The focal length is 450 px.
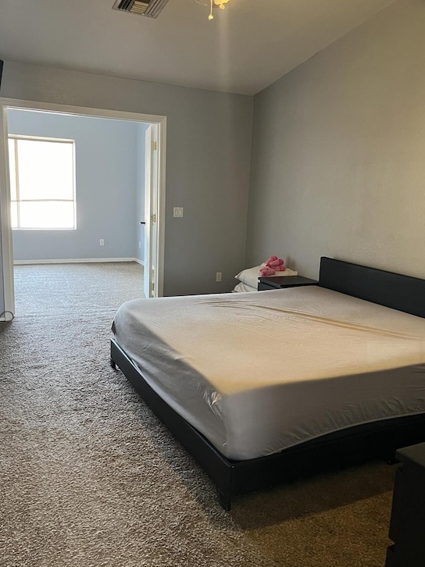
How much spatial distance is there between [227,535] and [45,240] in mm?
7290

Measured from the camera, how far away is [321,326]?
2791 millimetres

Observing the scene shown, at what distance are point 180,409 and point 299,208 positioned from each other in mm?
2926

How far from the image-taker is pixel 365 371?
6.82 feet

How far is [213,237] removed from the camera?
5.42 m

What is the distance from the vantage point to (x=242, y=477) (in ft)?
6.12

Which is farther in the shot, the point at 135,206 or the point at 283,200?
the point at 135,206

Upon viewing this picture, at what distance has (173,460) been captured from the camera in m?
2.28

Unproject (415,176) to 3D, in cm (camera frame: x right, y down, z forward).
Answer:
(146, -77, 320)

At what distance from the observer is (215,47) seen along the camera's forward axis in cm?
405

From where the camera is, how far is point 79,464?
2222mm

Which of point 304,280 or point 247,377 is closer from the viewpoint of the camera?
point 247,377

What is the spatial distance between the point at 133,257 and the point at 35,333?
4.73 meters

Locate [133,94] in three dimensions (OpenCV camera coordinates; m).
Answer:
(-0.84, -2.02, 4.77)

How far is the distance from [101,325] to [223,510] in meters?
2.88

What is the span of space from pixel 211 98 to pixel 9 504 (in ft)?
14.8

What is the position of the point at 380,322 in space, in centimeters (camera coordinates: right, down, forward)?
(109, 26, 289)

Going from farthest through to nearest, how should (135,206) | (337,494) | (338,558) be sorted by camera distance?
(135,206) > (337,494) > (338,558)

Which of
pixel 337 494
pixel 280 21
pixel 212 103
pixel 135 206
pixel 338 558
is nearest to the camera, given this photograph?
pixel 338 558

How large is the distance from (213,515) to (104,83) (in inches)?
167

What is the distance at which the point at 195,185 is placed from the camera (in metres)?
5.22

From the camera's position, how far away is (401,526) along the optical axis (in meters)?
1.06

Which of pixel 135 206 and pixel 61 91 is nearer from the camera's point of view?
pixel 61 91
